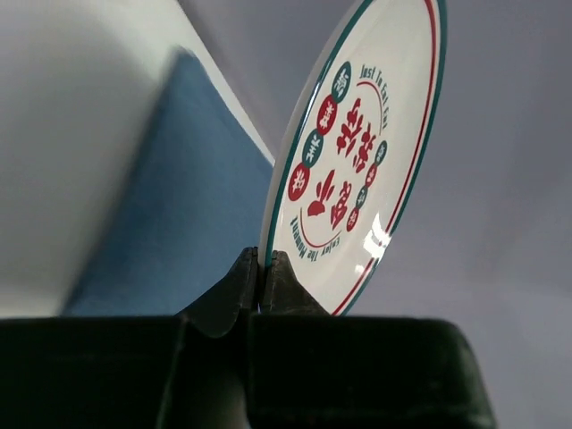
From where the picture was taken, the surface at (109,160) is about 26.6 centimeters away.
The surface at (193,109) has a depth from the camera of 34.8 centimeters.
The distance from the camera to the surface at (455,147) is 41.3 centimeters.
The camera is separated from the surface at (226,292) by 9.5 centimeters.
